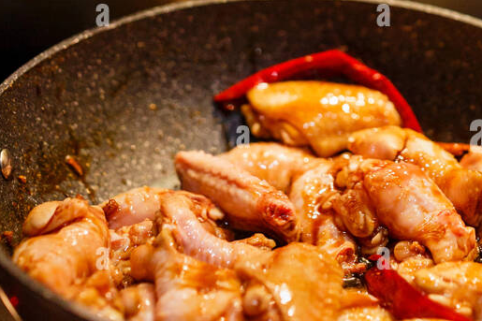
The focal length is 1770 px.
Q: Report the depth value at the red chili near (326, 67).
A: About 0.842 m
